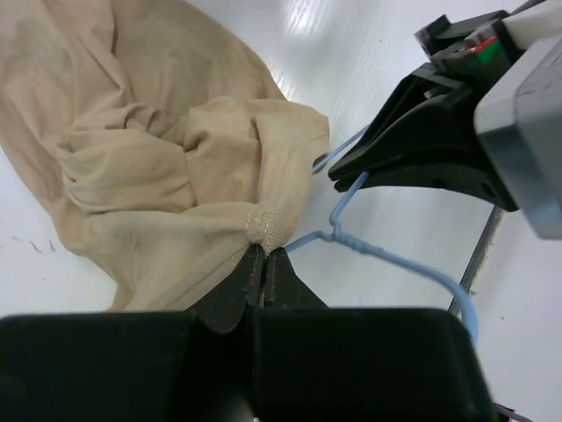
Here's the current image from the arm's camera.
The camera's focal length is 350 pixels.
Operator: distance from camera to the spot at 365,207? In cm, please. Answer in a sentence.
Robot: In this image, the depth of the spot at 365,207 is roughly 41.0 centimeters.
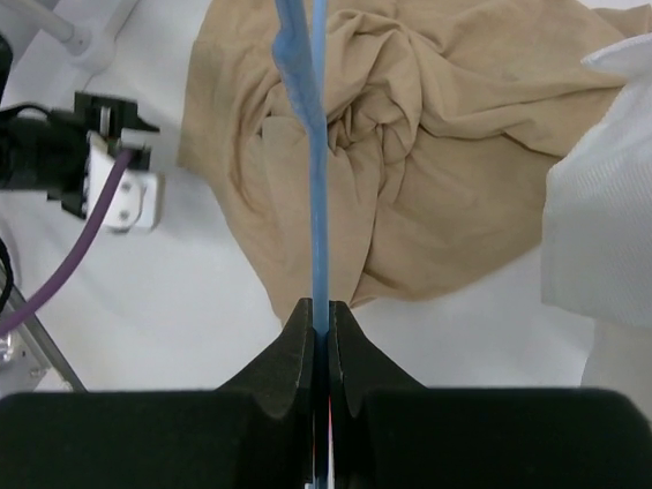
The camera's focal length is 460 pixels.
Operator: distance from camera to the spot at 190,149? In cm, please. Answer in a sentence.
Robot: In this image, the depth of the spot at 190,149 is roughly 49.8 centimeters.
